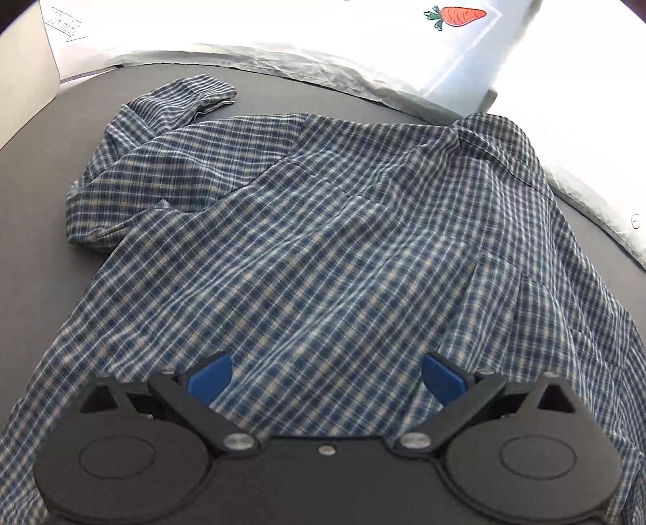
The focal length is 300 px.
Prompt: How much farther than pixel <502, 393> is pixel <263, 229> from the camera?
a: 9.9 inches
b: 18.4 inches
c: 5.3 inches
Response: c

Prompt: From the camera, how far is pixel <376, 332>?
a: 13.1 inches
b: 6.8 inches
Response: b

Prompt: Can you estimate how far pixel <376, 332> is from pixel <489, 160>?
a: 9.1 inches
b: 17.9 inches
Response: a

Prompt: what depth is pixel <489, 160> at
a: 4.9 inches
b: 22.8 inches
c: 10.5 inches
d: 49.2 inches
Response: c

